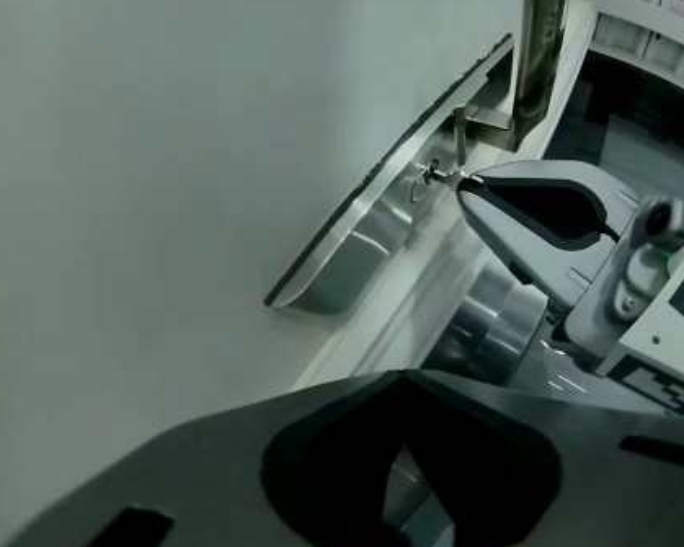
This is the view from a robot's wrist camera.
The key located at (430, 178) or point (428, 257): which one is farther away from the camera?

The more distant is point (428, 257).

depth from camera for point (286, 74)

The camera is 3.2 in from point (286, 74).

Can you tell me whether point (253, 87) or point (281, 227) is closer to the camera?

That would be point (253, 87).

